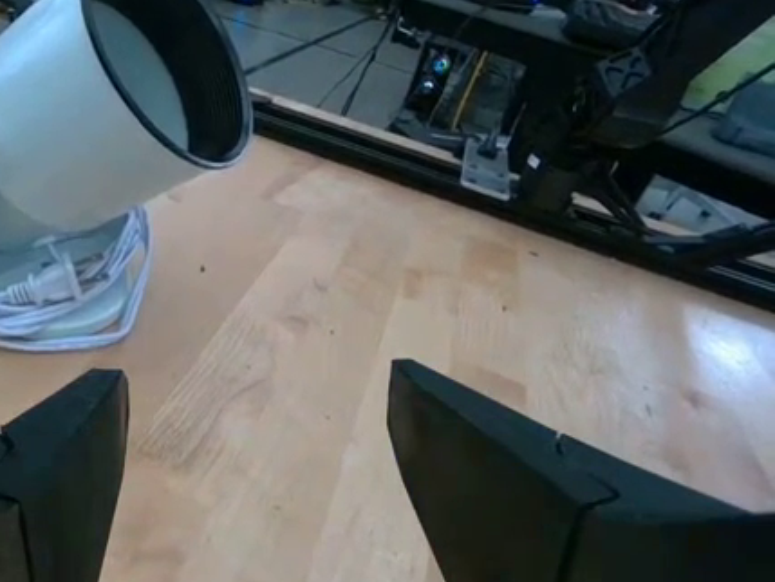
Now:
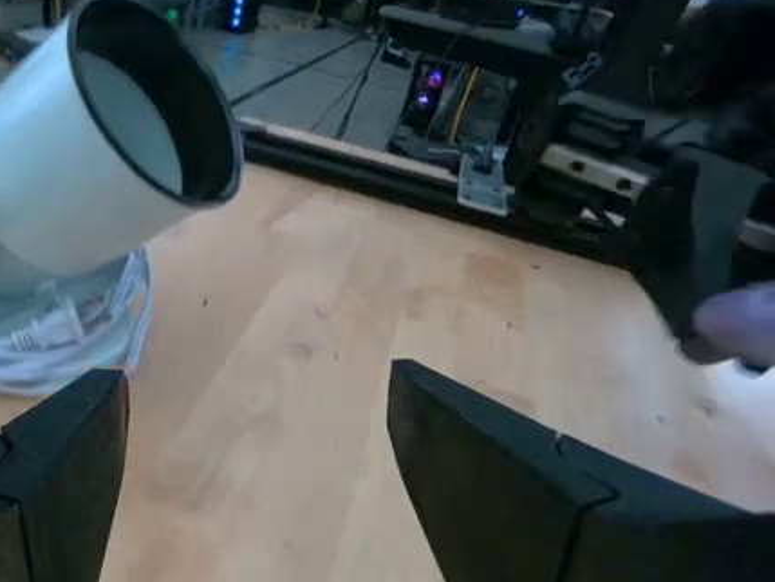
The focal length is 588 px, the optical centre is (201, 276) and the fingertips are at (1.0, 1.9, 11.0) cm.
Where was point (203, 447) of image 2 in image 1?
[195, 410]
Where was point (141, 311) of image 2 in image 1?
[139, 272]
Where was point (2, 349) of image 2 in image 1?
out of view
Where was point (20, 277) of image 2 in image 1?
[19, 230]
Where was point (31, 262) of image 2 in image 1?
[31, 215]
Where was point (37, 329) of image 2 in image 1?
[33, 284]
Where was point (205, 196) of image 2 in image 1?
[211, 156]
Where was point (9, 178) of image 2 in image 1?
[13, 127]
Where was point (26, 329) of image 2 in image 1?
[22, 284]
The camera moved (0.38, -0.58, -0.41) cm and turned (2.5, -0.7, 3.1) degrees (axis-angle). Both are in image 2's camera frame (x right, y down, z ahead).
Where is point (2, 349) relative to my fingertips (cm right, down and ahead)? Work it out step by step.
Same point in image 1: out of view, so can't triangulate
Estimated depth ≈ 30.5 cm
Right of the camera = (x - centre x) * depth / focal length = (2 - 201) * 30.5 / 588 = -10.3 cm
Down from the camera = (y - centre y) * depth / focal length = (349 - 276) * 30.5 / 588 = 3.8 cm
From the fingertips = (right, down, depth) - fingertips = (-10.3, 3.8, 30.5) - (1.0, 1.9, 11.0) = (-11.3, 1.9, 19.5) cm
Between the fingers? no
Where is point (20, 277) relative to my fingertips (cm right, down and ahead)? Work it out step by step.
Same point in image 1: (19, 230)
Lens distortion: small
Corrected for the turn = (19, 230) rotated by (-2.5, 0.7, -3.1) degrees = (26, 266)
Disparity in y = 266 - 277 = -11 px
Pixels from centre = 266 - 276 = -10 px
Depth = (focal length * move down - pixels from centre * move ahead) / disparity = (588 * (-0.58) - (-10) * (-0.41)) / (-11) = (-341.04 - 4.1) / (-11) = -345.14 / (-11) = 31.4 cm
Right of the camera = (x - centre x) * depth / focal length = (20 - 201) * 31.4 / 588 = -9.7 cm
Down from the camera = (y - centre y) * depth / focal length = (277 - 276) * 31.4 / 588 = 0.1 cm
From the fingertips = (right, down, depth) - fingertips = (-9.7, 0.1, 31.4) - (1.0, 1.9, 11.0) = (-10.7, -1.8, 20.4) cm
Between the fingers? no
